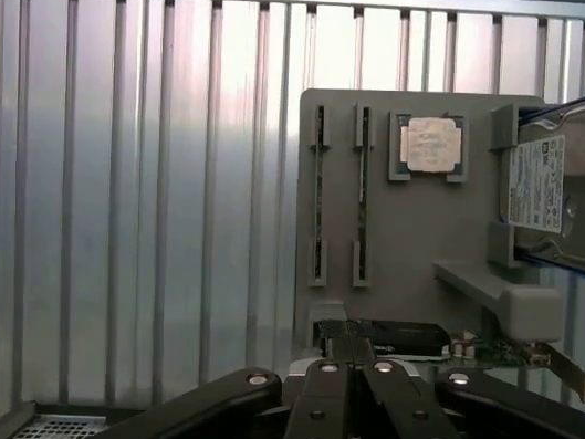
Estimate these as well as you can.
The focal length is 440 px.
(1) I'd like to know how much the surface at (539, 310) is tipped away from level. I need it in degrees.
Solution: 2 deg
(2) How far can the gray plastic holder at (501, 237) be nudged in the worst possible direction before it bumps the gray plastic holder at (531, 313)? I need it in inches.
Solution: 0.5 inches
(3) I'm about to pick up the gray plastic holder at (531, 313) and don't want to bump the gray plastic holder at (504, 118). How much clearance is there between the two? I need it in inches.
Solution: 3.5 inches
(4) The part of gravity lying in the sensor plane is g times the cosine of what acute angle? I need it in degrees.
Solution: 86 deg
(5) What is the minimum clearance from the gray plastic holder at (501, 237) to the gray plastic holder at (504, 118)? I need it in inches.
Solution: 2.2 inches
